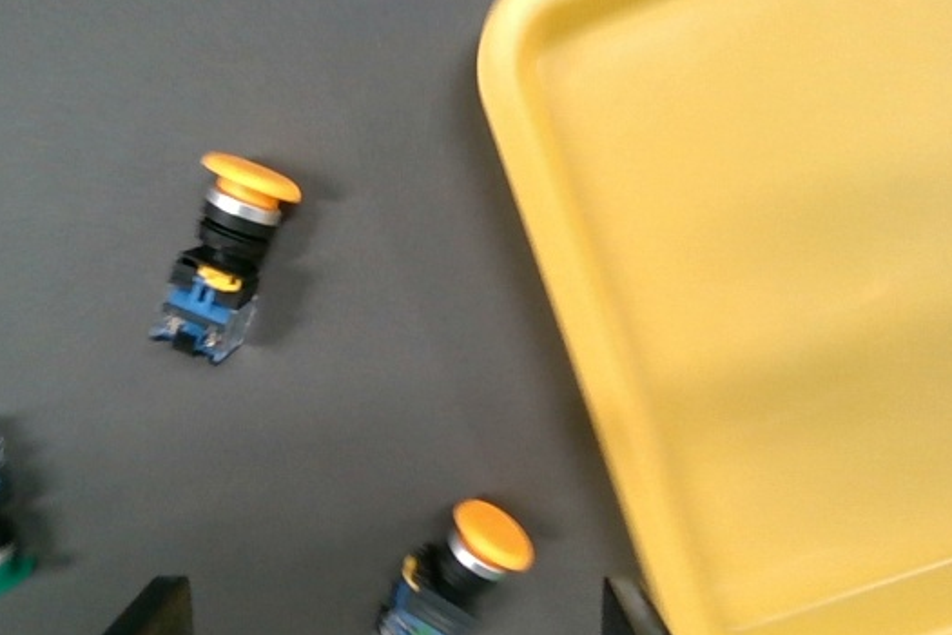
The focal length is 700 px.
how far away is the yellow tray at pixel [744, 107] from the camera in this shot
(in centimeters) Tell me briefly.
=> The depth of the yellow tray at pixel [744, 107] is 28.2cm.
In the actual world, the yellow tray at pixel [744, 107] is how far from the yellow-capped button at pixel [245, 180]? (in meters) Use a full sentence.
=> The estimated distance from the yellow-capped button at pixel [245, 180] to the yellow tray at pixel [744, 107] is 0.200m.
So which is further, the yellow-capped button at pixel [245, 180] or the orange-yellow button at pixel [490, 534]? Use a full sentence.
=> Of the pair the yellow-capped button at pixel [245, 180] and the orange-yellow button at pixel [490, 534], the one farther out is the orange-yellow button.
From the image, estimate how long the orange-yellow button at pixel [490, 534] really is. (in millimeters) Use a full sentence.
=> The object referred to as the orange-yellow button at pixel [490, 534] is roughly 39mm long.
